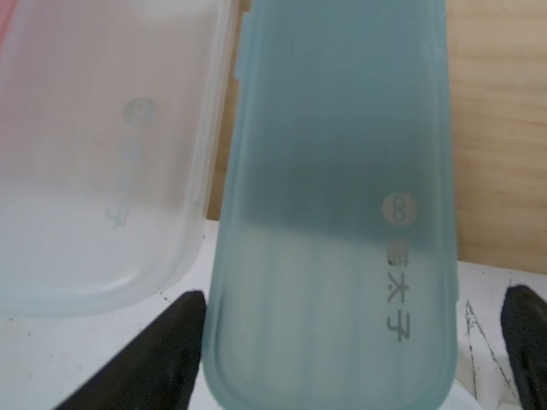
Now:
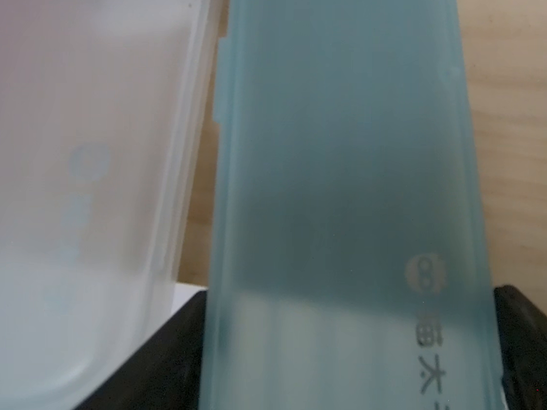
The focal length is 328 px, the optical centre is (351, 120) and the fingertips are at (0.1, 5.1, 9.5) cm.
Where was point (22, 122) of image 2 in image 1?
[83, 85]
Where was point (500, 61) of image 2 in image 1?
[479, 38]
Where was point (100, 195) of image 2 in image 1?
[146, 144]
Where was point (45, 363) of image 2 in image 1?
[104, 270]
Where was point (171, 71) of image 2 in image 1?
[202, 45]
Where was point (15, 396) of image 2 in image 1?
[80, 294]
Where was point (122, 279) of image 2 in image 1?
[165, 211]
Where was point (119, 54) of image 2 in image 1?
[159, 31]
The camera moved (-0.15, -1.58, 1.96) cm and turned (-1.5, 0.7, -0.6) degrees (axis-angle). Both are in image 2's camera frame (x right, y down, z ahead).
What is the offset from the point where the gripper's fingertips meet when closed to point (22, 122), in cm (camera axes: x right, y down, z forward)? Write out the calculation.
Same point in image 1: (83, 85)
Lens distortion: small
With the camera's turn undone = (83, 85) rotated by (1.5, -0.7, 0.6) degrees = (76, 73)
Disparity in x = 76 − 22 = 54 px
Pixels from centre = 76 − 351 = -275 px
Depth = (focal length × move right − pixels from centre × move ahead) / disparity = (328 × (-0.15) − (-275) × 1.96) / 54 = (-49.2 − (-539)) / 54 = 489.8 / 54 = 9.1 cm
Right of the camera = (x − centre x) × depth / focal length = (22 − 351) × 9.1 / 328 = -9.1 cm
Down from the camera = (y − centre y) × depth / focal length = (122 − 120) × 9.1 / 328 = 0.1 cm
From the fingertips = (right, down, depth) − fingertips = (-9.1, 0.1, 9.1) − (0.1, 5.1, 9.5) = (-9.2, -5.0, -0.4) cm
Would the fingertips close on that exact spot? no
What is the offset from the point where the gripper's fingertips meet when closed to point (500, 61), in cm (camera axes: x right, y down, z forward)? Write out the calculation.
Same point in image 1: (479, 38)
Lens distortion: small, but non-square pixels can throw off triangulation
Estimated depth ≈ 12.5 cm
Right of the camera ≈ 5.7 cm
Down from the camera ≈ -2.1 cm
From the fingertips = (right, down, depth) − fingertips = (5.7, -2.1, 12.5) − (0.1, 5.1, 9.5) = (5.6, -7.2, 3.0) cm
Would the fingertips close on that exact spot? no
